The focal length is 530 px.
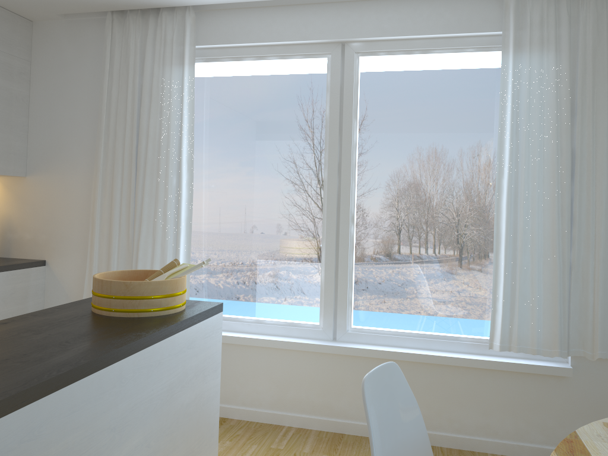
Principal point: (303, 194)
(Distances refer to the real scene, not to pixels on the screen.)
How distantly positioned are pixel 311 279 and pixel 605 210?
1.76 meters

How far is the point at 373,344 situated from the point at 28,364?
227 cm

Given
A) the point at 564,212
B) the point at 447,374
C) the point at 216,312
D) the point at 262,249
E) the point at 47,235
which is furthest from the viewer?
the point at 47,235

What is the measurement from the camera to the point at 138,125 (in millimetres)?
3600

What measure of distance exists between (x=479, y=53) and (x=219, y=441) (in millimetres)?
2801

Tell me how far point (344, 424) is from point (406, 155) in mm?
1717

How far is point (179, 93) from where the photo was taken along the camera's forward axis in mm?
3552

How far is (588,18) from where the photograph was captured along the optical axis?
2.94 metres

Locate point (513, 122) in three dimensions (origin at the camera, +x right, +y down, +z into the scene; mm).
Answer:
(1199, -414, 3010)

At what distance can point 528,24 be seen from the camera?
3.00 meters

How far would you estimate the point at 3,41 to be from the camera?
11.9ft

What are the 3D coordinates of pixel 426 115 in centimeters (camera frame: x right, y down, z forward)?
(77, -50, 328)

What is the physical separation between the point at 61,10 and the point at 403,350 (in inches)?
127

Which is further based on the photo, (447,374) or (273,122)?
(273,122)

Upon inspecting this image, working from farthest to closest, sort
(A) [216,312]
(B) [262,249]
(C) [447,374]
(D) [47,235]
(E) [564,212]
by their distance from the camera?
(D) [47,235] > (B) [262,249] > (C) [447,374] > (E) [564,212] > (A) [216,312]

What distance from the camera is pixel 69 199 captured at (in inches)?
148

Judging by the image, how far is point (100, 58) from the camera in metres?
3.74

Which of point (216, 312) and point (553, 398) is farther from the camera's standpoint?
point (553, 398)

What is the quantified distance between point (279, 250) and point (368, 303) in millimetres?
671

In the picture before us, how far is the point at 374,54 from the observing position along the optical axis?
3356 millimetres

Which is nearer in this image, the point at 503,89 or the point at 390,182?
the point at 503,89

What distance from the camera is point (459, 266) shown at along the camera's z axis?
3.21m

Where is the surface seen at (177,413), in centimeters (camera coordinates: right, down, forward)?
(-47, 82, 197)
